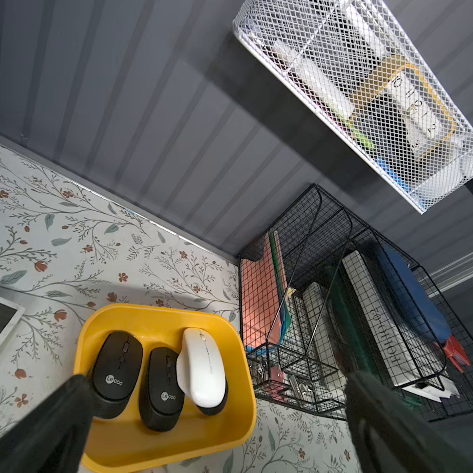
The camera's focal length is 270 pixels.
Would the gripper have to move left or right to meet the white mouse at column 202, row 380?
left

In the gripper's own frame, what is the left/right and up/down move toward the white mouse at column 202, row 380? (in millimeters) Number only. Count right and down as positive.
[-18, 233]

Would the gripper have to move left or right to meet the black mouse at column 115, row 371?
left

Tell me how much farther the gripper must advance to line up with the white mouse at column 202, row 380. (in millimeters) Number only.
173

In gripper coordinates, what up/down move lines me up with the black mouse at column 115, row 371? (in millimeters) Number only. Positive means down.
197

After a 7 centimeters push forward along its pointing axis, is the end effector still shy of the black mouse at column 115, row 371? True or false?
true

